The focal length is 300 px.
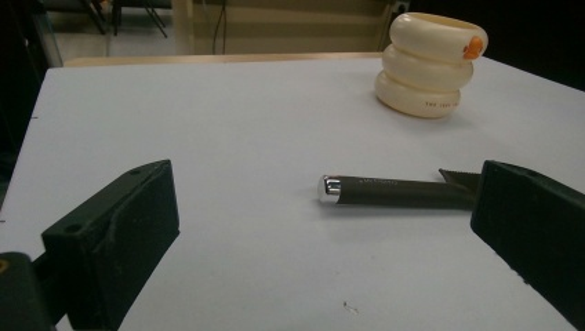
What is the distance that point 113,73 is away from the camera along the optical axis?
33.6 centimetres

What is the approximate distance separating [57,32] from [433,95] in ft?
10.81

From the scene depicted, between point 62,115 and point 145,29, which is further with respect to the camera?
point 145,29

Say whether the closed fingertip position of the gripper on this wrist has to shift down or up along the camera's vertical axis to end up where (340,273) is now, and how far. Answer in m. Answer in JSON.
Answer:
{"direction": "down", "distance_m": 0.053}

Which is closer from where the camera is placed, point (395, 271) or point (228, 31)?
point (395, 271)

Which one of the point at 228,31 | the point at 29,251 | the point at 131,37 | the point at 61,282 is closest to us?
the point at 61,282

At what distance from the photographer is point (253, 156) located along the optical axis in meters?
0.24

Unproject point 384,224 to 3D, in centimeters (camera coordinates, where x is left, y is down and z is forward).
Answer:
(-6.2, 3.9, 19.9)

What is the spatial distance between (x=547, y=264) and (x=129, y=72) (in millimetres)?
393

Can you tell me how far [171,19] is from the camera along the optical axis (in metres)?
3.11

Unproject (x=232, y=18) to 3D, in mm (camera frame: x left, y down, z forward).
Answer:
(283, -706, 1434)

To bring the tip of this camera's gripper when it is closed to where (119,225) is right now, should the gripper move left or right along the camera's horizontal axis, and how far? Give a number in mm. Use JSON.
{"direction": "left", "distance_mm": 47}

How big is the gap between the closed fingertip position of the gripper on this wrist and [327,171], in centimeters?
12.7

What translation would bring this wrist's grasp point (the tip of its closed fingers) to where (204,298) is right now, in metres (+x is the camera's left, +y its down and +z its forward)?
(0.052, 0.057, 0.030)

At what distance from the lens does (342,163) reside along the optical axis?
9.87 inches

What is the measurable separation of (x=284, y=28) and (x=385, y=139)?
1.44 m

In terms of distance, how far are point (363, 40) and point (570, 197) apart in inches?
74.68

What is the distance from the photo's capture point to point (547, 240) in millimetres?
71

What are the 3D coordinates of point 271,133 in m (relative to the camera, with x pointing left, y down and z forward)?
(0.019, -0.029, 0.277)

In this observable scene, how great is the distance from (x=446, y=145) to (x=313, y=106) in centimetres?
14.2

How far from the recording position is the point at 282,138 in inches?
10.64

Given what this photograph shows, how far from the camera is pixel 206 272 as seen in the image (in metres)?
0.15

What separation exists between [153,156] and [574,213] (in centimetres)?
23.1

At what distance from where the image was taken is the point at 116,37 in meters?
2.64

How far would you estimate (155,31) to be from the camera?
9.567 ft

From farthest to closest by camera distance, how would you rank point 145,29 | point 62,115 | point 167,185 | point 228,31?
point 145,29
point 228,31
point 62,115
point 167,185
